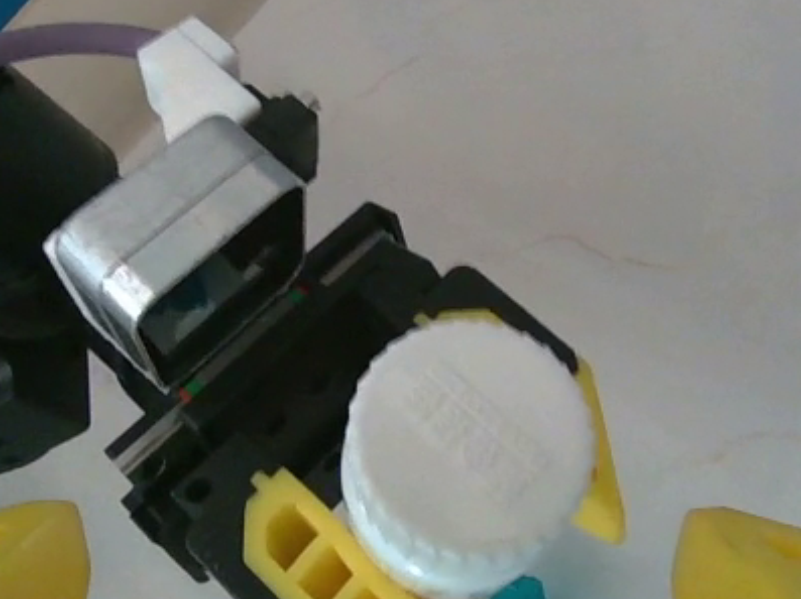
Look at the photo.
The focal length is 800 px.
**Question:** Test item: indicate whether the white cap is located left or right of the gripper.
**Answer:** right

**Question:** Quick check: fingertips to the white cap, along the approach axis, how far in centimeters? Round it.
**Answer:** 3

